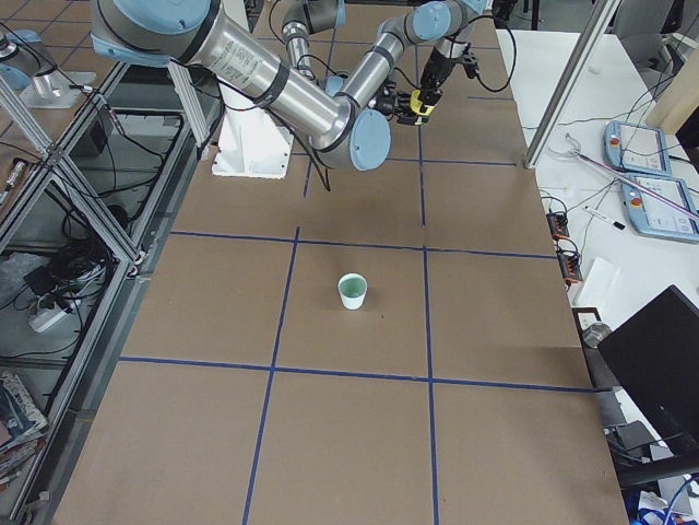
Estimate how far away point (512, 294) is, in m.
1.15
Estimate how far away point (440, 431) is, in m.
0.94
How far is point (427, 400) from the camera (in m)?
0.98
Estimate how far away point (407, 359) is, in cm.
103.6
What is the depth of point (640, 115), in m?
1.74
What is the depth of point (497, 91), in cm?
172.6
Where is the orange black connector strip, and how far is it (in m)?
(569, 263), 1.281 m
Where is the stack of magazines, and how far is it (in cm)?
(22, 424), 151.8 cm
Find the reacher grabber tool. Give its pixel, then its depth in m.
(626, 178), 1.518 m
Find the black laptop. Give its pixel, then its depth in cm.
(653, 356), 82.8 cm
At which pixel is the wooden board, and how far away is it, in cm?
(678, 101), 159.9 cm
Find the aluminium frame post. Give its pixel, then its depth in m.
(591, 39), 1.056 m
